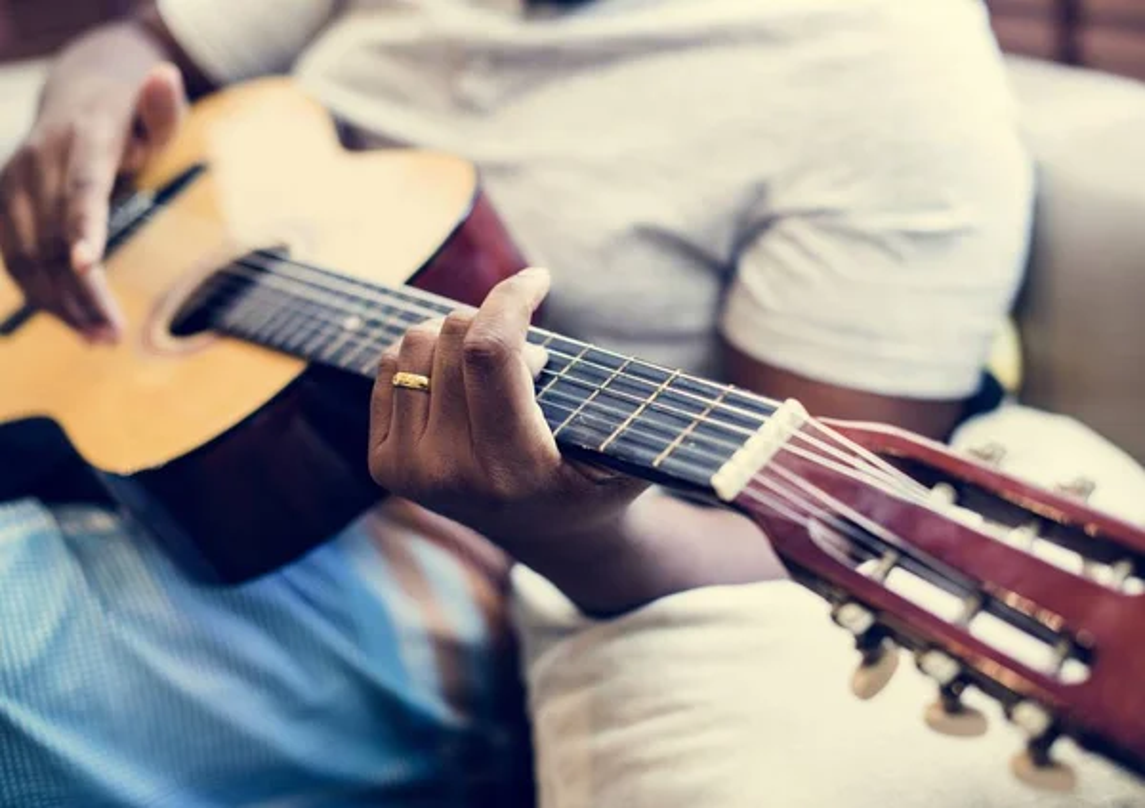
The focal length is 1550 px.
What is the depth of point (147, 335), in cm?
109.1
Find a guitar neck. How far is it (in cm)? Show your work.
Location: (569, 384)
Opposite edges: (208, 281), (741, 442)
Size in pixels = sqrt((741 - 208)^2 + (442 - 281)^2) = 557 px
Actual size: about 28.9 cm
Depth = focal length * actual size / size in pixels = 1550 * 28.9 / 557 = 80.4 cm
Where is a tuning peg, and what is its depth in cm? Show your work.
Location: (869, 650)
Opposite edges: (852, 602), (880, 692)
Size in pixels = sqrt((880 - 852)^2 + (692 - 602)^2) = 94 px
Actual size: about 4.2 cm
Depth = focal length * actual size / size in pixels = 1550 * 4.2 / 94 = 69.3 cm
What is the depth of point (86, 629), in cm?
95.8
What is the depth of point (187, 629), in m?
0.980
